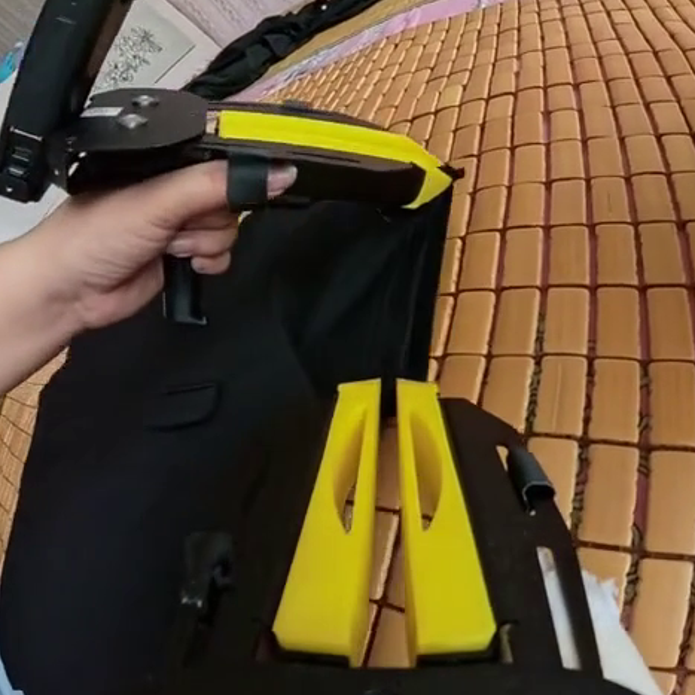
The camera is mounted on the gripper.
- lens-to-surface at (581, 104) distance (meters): 0.22
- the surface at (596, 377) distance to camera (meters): 0.14
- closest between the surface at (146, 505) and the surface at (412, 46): surface at (146, 505)
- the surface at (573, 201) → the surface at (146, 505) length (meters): 0.31
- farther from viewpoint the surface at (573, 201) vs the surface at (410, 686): surface at (573, 201)
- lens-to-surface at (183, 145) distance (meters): 0.14
